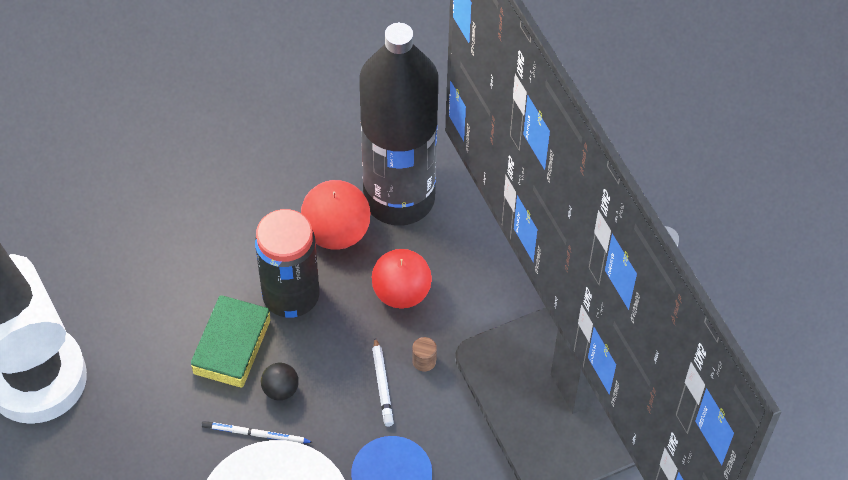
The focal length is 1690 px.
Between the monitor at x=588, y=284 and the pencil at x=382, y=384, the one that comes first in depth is the monitor.
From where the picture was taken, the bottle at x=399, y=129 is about 6.2 ft away.
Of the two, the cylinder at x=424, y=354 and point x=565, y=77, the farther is the cylinder at x=424, y=354.
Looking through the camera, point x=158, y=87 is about 7.1 ft away.
